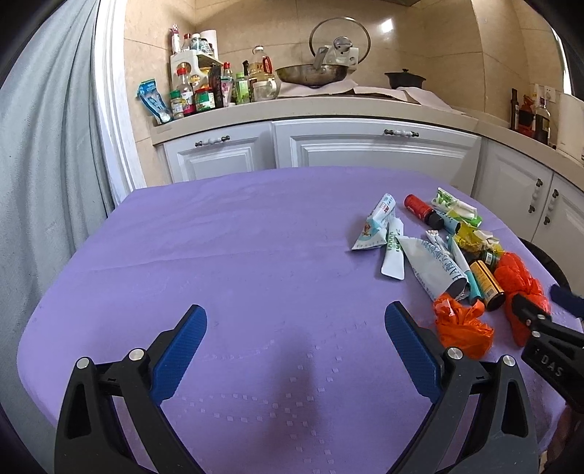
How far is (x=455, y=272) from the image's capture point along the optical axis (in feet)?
0.474

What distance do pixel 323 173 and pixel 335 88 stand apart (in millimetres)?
446

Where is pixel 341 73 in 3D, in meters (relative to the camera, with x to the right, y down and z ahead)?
(0.184, -0.687, 0.687)

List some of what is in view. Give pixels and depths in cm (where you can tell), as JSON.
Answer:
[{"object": "purple tablecloth", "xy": [219, 255], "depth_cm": 24.6}, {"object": "orange bag", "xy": [462, 328], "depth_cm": 11.2}, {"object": "grey curtain", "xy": [47, 164]}, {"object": "pan", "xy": [310, 75], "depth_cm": 66.8}]

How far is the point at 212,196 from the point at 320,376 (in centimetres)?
36.4

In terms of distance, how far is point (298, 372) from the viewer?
13.3 cm

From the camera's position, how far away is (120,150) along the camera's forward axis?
434mm

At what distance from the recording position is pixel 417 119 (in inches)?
22.54

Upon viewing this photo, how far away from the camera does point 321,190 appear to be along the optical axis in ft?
1.247

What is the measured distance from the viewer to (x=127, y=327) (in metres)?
0.160

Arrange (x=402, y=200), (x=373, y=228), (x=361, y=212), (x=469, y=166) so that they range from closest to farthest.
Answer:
(x=373, y=228) → (x=361, y=212) → (x=402, y=200) → (x=469, y=166)

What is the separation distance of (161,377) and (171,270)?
7.59 inches

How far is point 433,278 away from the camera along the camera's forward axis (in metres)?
0.166

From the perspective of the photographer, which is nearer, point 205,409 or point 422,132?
point 205,409

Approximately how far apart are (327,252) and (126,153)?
0.613 meters

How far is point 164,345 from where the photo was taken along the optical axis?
7.2 cm

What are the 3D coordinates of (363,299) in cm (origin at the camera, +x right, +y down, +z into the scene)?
(5.8, 4.7, 18.1)

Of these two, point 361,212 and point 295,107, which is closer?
point 361,212
